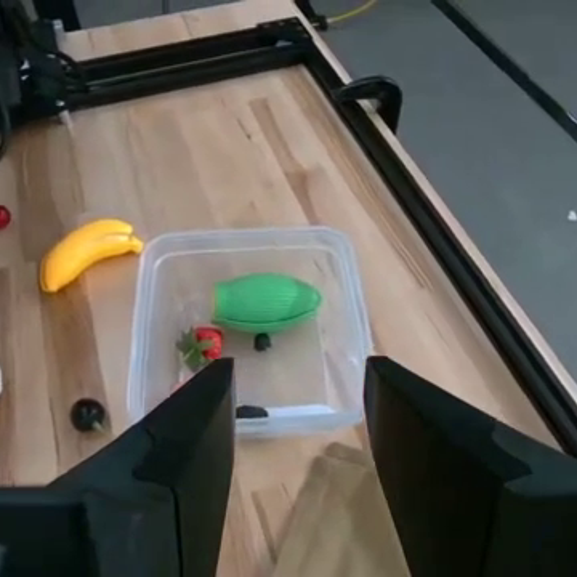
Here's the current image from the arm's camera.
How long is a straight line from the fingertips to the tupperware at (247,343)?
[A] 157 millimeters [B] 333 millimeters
[B] 333 millimeters
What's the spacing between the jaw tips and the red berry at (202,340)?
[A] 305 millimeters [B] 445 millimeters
[A] 305 millimeters
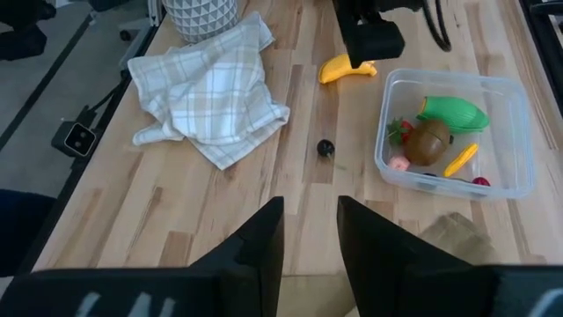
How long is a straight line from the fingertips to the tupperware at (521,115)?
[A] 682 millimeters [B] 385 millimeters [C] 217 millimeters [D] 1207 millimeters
[B] 385 millimeters
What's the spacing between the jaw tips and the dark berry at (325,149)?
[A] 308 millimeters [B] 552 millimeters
[A] 308 millimeters
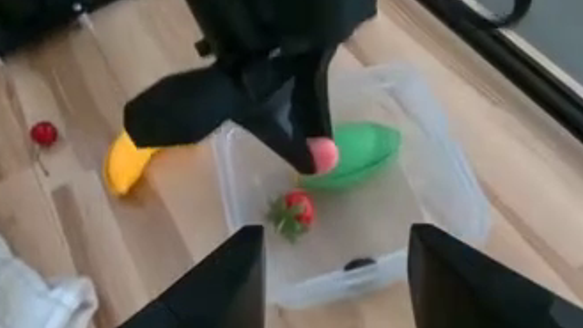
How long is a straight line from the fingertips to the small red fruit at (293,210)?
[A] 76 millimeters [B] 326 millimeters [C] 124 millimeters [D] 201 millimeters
[B] 326 millimeters
